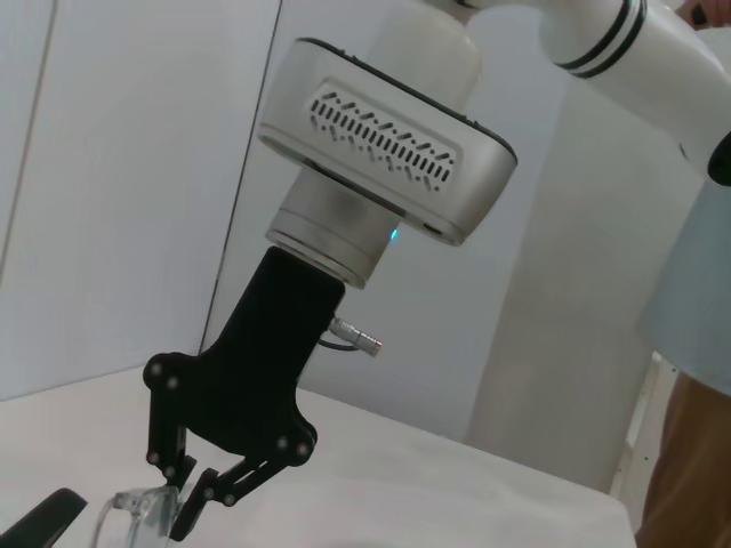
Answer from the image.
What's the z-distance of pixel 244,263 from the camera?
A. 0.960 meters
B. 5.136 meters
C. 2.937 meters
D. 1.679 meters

A

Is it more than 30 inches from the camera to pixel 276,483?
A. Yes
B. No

B

